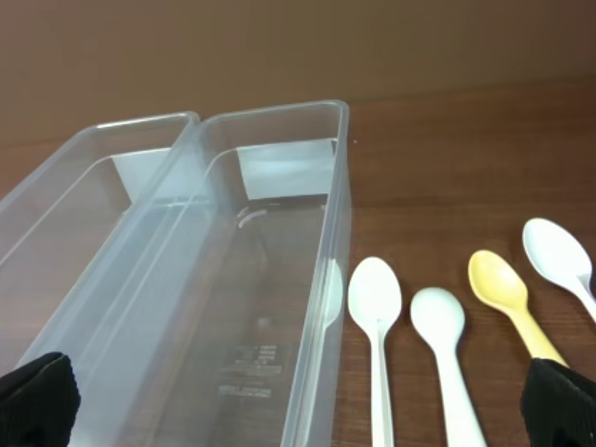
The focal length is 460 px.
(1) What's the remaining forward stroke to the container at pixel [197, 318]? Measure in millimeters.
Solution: 213 mm
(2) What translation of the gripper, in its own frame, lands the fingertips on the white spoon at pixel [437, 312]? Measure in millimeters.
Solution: Right: 92 mm, then down: 122 mm, then forward: 183 mm
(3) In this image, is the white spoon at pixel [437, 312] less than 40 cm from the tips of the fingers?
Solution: Yes
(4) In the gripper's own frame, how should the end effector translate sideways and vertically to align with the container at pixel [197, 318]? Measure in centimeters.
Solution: Left: 7.9 cm, then down: 15.1 cm
